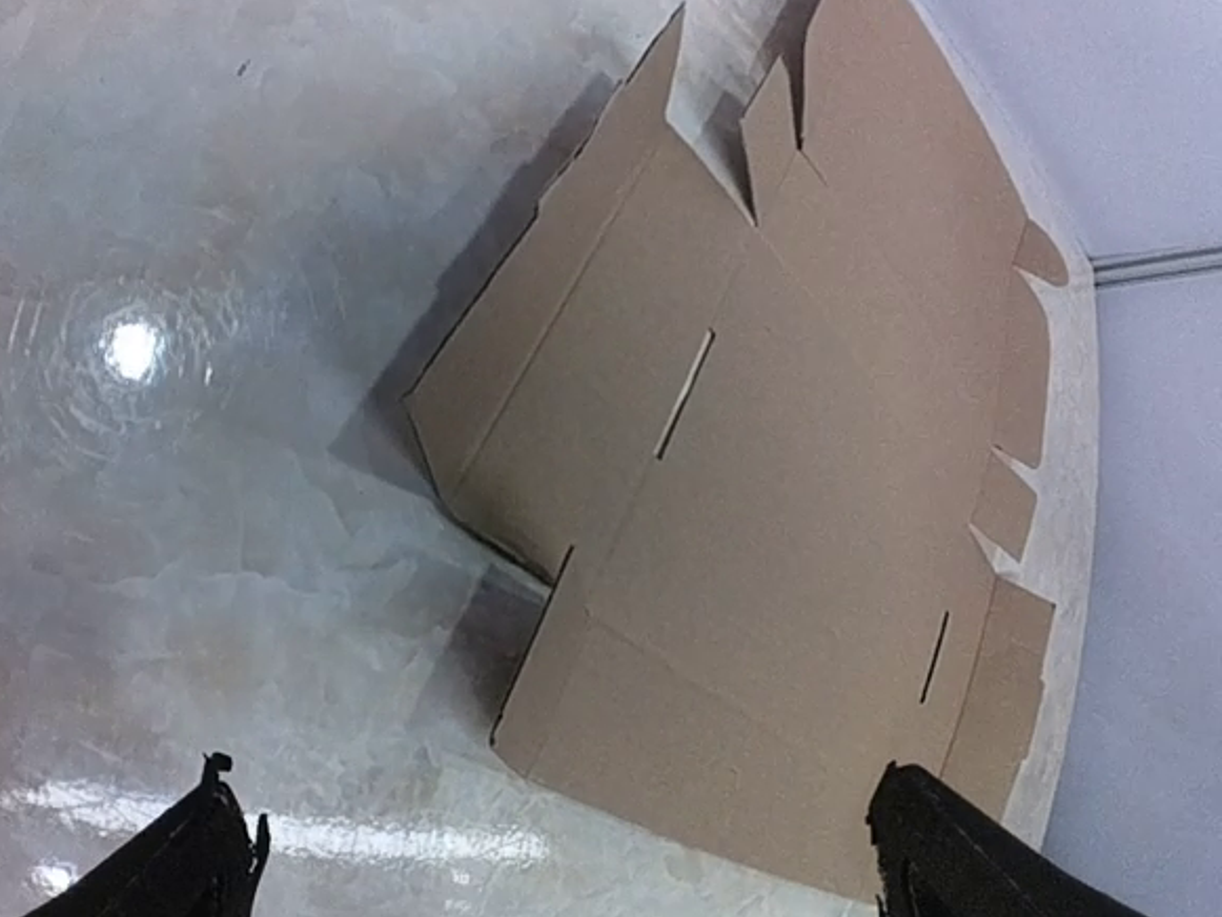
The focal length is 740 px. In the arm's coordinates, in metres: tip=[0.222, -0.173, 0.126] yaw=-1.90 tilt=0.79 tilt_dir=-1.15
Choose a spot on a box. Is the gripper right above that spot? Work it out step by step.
Box: at (739, 417)
Where the gripper would land: (300, 666)
Error right in the picture ≈ 0.176 m
Error up in the picture ≈ 0.075 m
Picture right, in the arm's axes = (cos(yaw), sin(yaw)) = (cos(-1.90), sin(-1.90)) = (-0.323, -0.946)
Picture up, in the arm's axes = (-sin(yaw), cos(yaw)) = (0.946, -0.323)
Move = error right × picture right + error up × picture up = 0.176 × (-0.323, -0.946) + 0.075 × (0.946, -0.323) = (0.014, -0.191) m
Target = tip + move = (0.222, -0.173) + (0.014, -0.191) = (0.236, -0.364) m
Distance to move = √(0.014² + (-0.191)²) = 0.192 m
Lined up (within 0.02 m)? 0.192 ≥ 0.02, so no
